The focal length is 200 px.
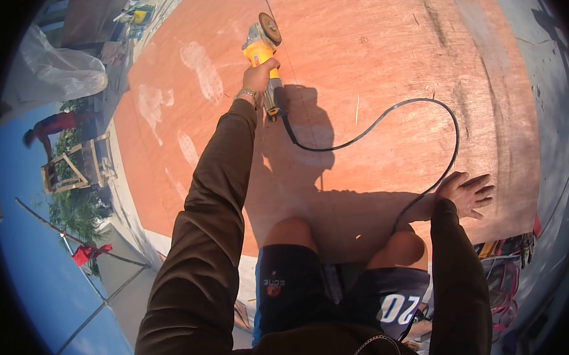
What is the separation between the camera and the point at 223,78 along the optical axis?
0.55 metres

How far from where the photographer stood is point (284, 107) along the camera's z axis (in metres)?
0.45

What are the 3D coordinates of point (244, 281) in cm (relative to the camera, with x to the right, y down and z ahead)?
(-22.3, 57.4, 95.6)

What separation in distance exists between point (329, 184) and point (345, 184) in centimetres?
4.0

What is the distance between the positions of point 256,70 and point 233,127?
0.17 meters

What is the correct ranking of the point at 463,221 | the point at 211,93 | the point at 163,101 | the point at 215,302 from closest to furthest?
the point at 215,302, the point at 463,221, the point at 211,93, the point at 163,101

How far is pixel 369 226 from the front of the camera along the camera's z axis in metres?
0.51

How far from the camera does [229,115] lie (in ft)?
1.15

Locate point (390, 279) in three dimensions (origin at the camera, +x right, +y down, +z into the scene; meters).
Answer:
(0.228, 0.228, 0.343)

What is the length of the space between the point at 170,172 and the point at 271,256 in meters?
0.79

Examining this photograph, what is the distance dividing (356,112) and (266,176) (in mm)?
319

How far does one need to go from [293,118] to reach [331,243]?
0.38 meters

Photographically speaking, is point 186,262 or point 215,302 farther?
point 186,262

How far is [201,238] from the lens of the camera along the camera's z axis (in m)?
0.21

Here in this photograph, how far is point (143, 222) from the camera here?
1.54 metres

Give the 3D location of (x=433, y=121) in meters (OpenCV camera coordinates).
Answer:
(0.345, -0.129, 0.345)

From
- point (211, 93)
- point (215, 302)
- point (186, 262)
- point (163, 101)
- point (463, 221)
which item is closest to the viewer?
point (215, 302)

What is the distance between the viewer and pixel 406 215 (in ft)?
1.47

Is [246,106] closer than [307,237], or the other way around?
[246,106]

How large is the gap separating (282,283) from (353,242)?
9.59 inches

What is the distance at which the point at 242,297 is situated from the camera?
102.1cm

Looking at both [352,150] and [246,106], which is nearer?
[246,106]

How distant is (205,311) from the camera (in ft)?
0.51
